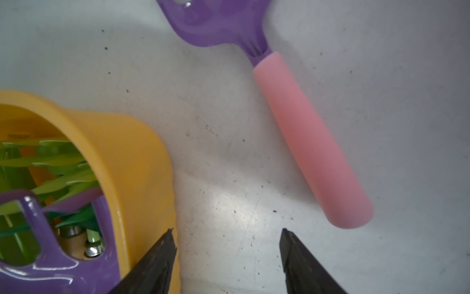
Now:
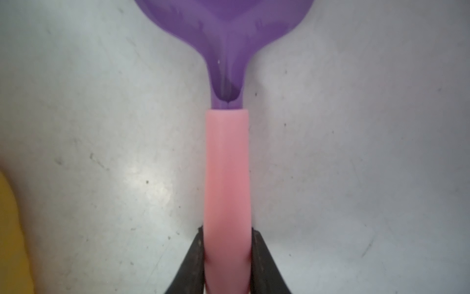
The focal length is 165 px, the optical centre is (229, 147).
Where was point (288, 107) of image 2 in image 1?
[352, 56]
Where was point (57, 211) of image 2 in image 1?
[186, 171]
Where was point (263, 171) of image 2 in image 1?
[337, 116]
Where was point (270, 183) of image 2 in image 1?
[346, 126]
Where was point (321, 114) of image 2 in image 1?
[386, 53]
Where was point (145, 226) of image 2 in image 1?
[243, 178]
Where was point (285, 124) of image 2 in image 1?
[351, 71]
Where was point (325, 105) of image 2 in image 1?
[388, 44]
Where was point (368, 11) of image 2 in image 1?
out of view
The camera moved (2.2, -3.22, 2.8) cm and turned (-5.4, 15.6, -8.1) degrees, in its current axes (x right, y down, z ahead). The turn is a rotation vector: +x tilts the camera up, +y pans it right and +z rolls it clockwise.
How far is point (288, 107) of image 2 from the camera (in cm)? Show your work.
Match in image 1: (352, 56)
Lens distortion: small, but non-square pixels can throw off triangulation
Depth ≈ 7.8 cm
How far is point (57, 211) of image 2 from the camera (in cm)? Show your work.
Match in image 1: (186, 171)
Lens distortion: small
Corrected for the turn = (186, 171) rotated by (5.4, -15.6, 8.1) degrees = (131, 147)
Disparity in x = 131 - 57 = 74 px
Pixels from centre = 131 - 229 = -98 px
Depth = (focal length * move right - pixels from centre * move ahead) / disparity = (165 * 2.2 - (-98) * 2.8) / 74 = (363 - (-274.4)) / 74 = 637.4 / 74 = 8.6 cm
